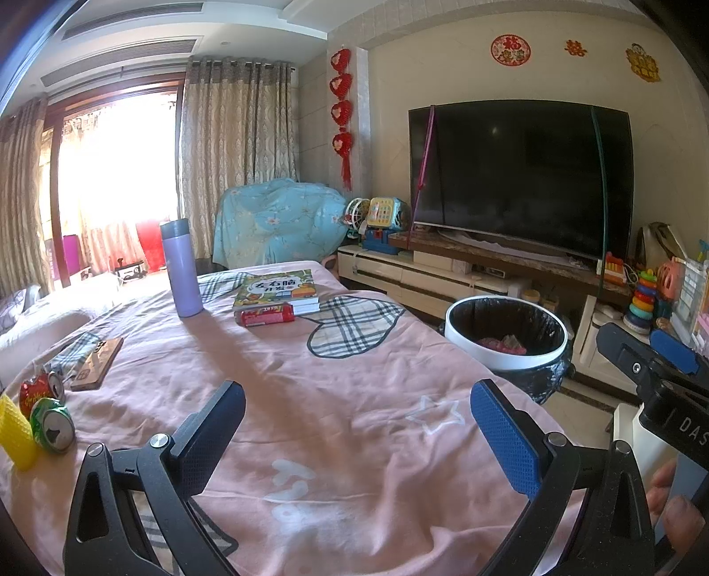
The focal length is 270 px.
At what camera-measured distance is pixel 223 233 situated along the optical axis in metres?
2.033

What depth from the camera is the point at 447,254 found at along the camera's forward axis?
4.102ft

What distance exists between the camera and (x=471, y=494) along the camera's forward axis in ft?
0.538

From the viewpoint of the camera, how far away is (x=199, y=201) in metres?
1.975

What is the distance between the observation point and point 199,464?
6.2 cm

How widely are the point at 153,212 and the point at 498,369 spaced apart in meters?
3.859

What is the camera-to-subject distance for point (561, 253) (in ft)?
3.337

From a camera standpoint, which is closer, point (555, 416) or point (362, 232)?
point (555, 416)

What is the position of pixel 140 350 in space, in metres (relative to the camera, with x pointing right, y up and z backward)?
(-0.379, -0.081, -0.356)

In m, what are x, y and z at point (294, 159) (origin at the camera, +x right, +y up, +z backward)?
(-0.660, 1.465, -2.442)

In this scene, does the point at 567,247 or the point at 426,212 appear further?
the point at 426,212

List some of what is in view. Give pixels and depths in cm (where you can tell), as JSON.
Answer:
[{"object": "cloth", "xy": [337, 381], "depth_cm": 31.3}, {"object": "yellow roll", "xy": [16, 432]}]

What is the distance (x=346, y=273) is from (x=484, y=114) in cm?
132.0

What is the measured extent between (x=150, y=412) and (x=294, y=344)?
229mm

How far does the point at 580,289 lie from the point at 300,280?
103.0 cm

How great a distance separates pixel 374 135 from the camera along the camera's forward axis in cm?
174.9

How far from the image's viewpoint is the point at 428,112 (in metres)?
1.206
